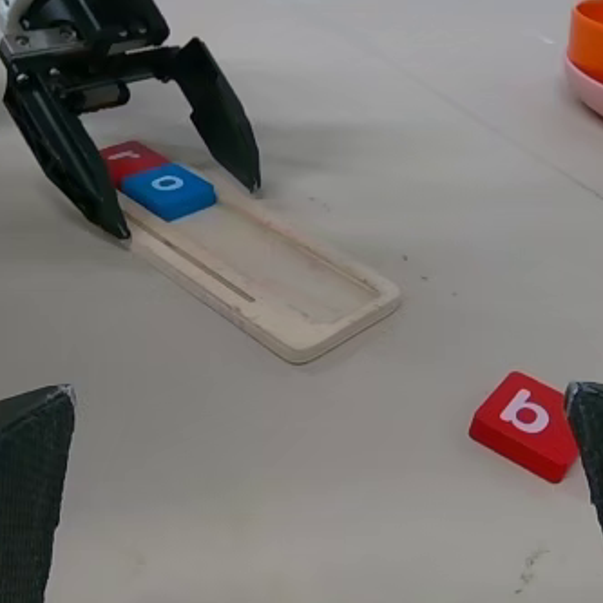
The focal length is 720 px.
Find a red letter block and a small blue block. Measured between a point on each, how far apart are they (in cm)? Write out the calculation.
Red letter block: pixel (522, 422), depth ≈ 21.4 cm
Small blue block: pixel (167, 189), depth ≈ 30.9 cm
Gap in the image plane ≈ 14.8 cm
Depth gap = 30.9 - 21.4 = 9.5 cm
Total distance = sqrt(gap in the image plane^2 + depth gap^2) = sqrt(14.8^2 + 9.5^2) = 17.6 cm
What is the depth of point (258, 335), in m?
0.245
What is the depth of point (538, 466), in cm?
20.4
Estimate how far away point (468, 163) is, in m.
0.370
